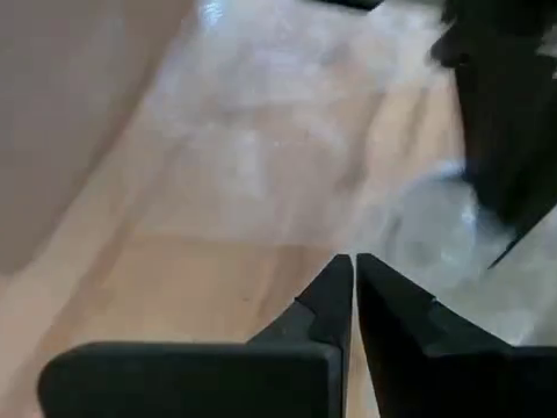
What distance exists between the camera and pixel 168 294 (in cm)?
24.2

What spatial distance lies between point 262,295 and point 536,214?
0.160 metres

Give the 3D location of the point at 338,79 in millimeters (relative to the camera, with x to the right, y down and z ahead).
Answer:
(52, -111, 319)

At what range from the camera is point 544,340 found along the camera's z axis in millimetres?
209

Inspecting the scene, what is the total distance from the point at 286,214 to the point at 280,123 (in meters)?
0.080

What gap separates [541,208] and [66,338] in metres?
0.256

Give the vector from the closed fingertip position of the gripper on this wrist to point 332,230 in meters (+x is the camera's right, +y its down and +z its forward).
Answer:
(0.017, -0.005, 0.148)

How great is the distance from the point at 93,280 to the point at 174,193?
0.251 ft

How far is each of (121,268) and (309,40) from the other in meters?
0.250

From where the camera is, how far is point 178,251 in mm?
255

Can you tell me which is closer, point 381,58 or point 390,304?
point 390,304

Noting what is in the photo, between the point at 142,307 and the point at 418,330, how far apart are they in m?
0.212

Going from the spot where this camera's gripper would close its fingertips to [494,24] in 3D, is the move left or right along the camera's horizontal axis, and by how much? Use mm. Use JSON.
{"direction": "right", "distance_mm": 44}

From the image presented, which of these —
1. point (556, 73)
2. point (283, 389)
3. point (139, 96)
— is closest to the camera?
point (283, 389)

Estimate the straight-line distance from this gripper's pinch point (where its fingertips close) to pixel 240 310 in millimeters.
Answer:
141

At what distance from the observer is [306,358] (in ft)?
0.114

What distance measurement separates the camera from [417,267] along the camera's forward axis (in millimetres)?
232

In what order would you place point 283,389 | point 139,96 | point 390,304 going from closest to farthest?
point 283,389
point 390,304
point 139,96

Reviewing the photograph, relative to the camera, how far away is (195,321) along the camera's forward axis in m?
0.234

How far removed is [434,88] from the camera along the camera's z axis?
0.309 m

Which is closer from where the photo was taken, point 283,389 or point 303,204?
point 283,389

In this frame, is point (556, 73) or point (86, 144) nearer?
point (556, 73)

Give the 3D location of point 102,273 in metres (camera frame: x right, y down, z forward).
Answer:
(-0.112, 0.041, 0.251)

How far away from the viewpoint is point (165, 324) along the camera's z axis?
234mm

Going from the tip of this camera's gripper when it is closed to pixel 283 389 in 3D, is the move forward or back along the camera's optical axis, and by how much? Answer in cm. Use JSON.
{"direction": "back", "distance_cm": 7.3}

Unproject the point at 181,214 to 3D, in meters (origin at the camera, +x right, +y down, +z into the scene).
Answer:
(-0.066, 0.004, 0.268)

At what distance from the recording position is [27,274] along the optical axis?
253mm
